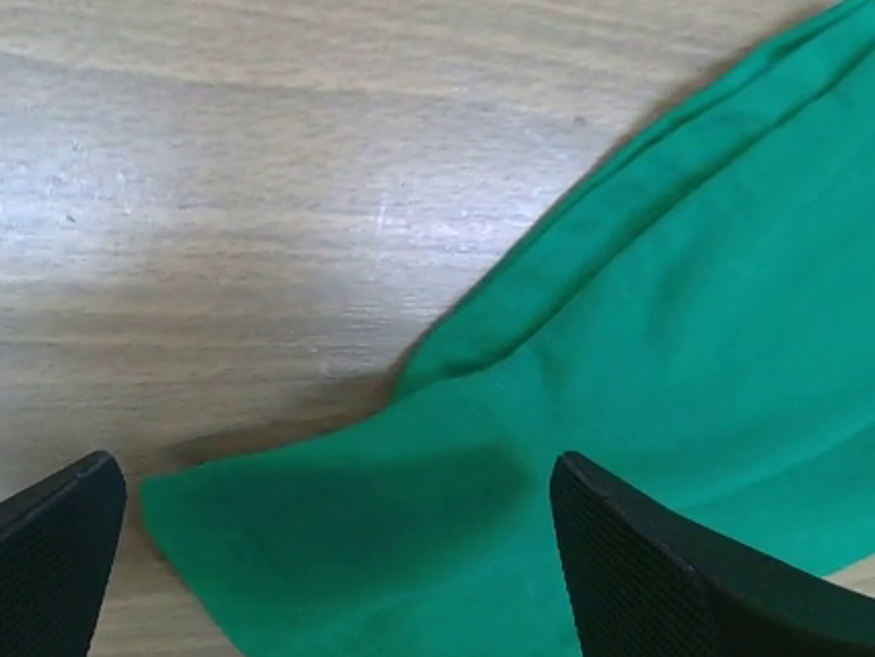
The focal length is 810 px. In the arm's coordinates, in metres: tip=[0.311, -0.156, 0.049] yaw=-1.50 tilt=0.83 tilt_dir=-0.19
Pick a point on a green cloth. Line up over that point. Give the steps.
Green cloth: at (764, 316)
Spot straight below the gripper: (309, 454)
Error right in the picture ≈ 0.114 m
Error up in the picture ≈ 0.027 m
Picture right, in the arm's axes = (cos(yaw), sin(yaw)) = (cos(-1.50), sin(-1.50)) = (0.071, -0.997)
Picture up, in the arm's axes = (-sin(yaw), cos(yaw)) = (0.997, 0.071)
Move = error right * picture right + error up * picture up = 0.114 * (0.071, -0.997) + 0.027 * (0.997, 0.071) = (0.035, -0.112) m
Target = tip + move = (0.311, -0.156) + (0.035, -0.112) = (0.346, -0.268) m
Distance to move = sqrt(0.035^2 + (-0.112)^2) = 0.117 m
Lined up before the move (within 0.02 m)? 0.117 >= 0.02, so no
